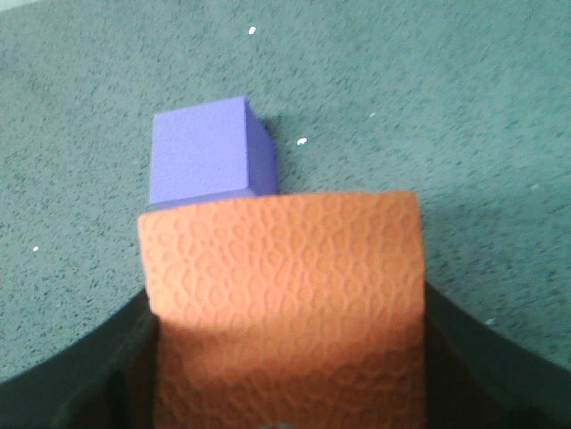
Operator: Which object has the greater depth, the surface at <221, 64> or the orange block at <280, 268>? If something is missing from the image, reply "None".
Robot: The surface at <221, 64>, I'd say.
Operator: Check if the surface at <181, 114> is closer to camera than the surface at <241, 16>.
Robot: Yep
